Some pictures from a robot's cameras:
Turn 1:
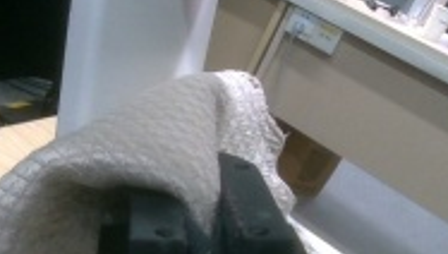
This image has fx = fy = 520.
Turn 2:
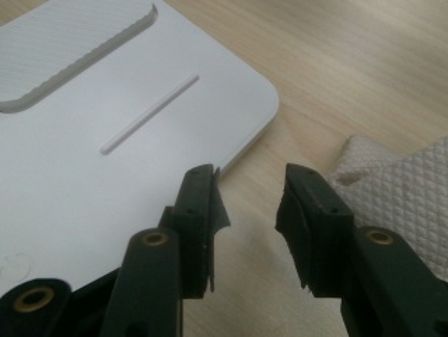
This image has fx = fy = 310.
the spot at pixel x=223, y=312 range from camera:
115 millimeters
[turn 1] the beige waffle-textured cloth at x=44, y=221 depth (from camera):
88 millimeters
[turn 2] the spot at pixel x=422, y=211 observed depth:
109 millimeters
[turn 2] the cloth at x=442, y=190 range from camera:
108 millimeters
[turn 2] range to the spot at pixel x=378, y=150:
133 millimeters
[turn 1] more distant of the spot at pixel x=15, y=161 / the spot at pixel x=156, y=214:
The spot at pixel x=15, y=161
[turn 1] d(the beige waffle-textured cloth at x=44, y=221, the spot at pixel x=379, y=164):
1732 millimeters
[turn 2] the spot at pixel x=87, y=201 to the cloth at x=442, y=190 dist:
129 millimeters
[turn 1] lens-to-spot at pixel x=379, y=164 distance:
1739 millimeters
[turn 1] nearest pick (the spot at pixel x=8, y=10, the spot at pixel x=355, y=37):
The spot at pixel x=8, y=10
